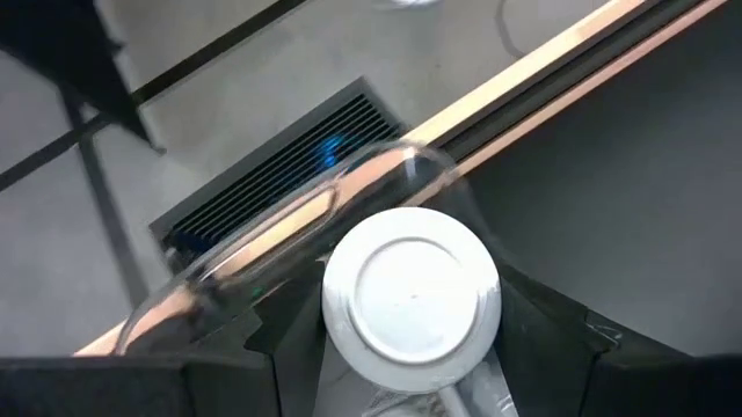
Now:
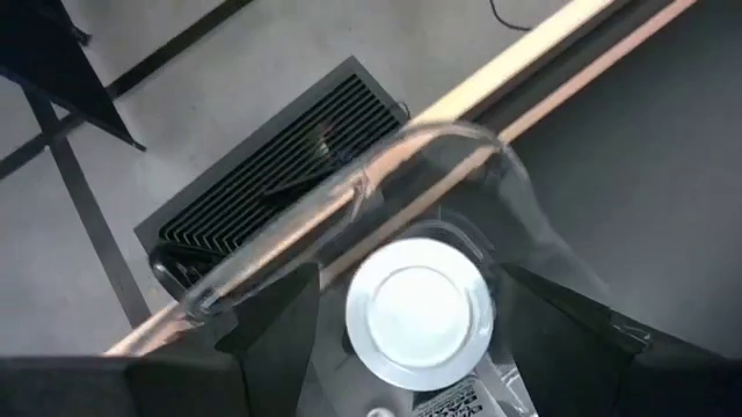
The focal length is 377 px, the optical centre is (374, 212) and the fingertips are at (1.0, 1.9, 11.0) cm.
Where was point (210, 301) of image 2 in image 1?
[202, 278]
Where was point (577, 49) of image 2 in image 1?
[552, 80]
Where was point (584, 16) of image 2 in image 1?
[563, 51]
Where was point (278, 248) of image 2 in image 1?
[264, 237]
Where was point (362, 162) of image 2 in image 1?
[335, 173]
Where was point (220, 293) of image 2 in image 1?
[211, 271]
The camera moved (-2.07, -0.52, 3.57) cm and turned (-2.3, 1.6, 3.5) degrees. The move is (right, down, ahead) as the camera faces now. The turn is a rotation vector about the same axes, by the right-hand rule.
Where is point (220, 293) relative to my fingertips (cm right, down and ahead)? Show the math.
Same point in image 1: (211, 271)
Lens distortion: small
With the camera's turn undone = (211, 271) rotated by (2.3, -1.6, -3.5) degrees = (203, 266)
Shift in y = 266 - 293 = -27 px
Pixels from centre = 266 - 212 = 54 px
Depth = (focal length * move down - pixels from centre * move ahead) / shift = (377 * (-0.52) - 54 * 3.57) / (-27) = (-196.04 - 192.78) / (-27) = -388.82 / (-27) = 14.4 cm
Right of the camera = (x - centre x) * depth / focal length = (220 - 374) * 14.4 / 377 = -5.9 cm
Down from the camera = (y - centre y) * depth / focal length = (293 - 212) * 14.4 / 377 = 3.1 cm
From the fingertips = (right, down, depth) - fingertips = (-5.9, 3.1, 14.4) - (1.0, 1.9, 11.0) = (-6.9, 1.2, 3.4) cm
Between the fingers? no
